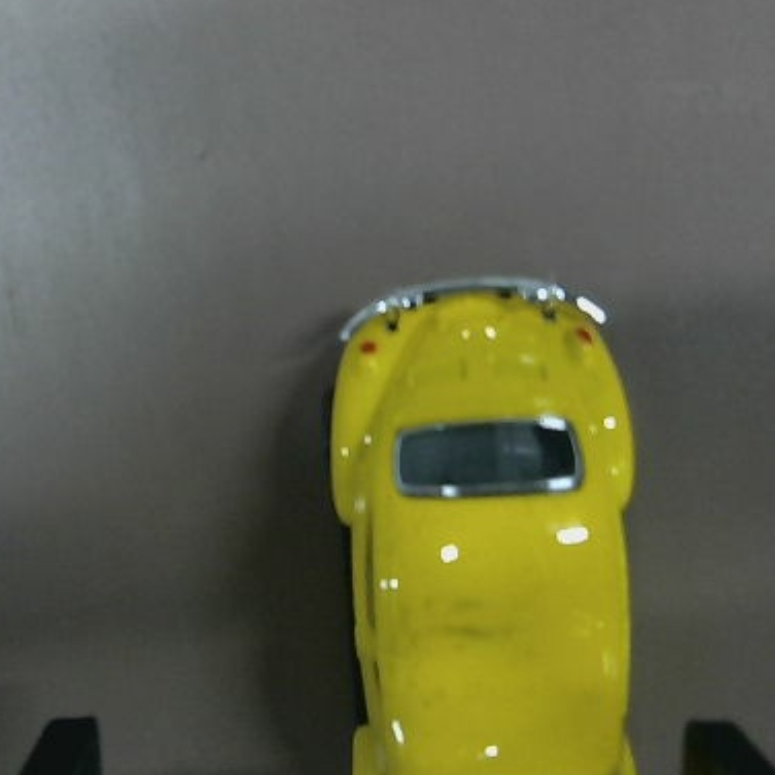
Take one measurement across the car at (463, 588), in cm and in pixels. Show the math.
Actual size ~ 4.1 cm
Endpoints: (352, 592), (626, 584)
Size in pixels = sqrt((626 - 352)**2 + (592 - 584)**2) = 274 px
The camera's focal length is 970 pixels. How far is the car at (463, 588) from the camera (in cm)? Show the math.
Depth = focal length * actual size / size in pixels = 970 * 4.1 / 274 = 14.5 cm
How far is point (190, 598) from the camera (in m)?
0.178
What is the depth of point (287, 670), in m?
0.181
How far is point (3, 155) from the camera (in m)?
0.163
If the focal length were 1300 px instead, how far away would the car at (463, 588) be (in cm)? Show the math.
Depth = focal length * actual size / size in pixels = 1300 * 4.1 / 274 = 19.5 cm
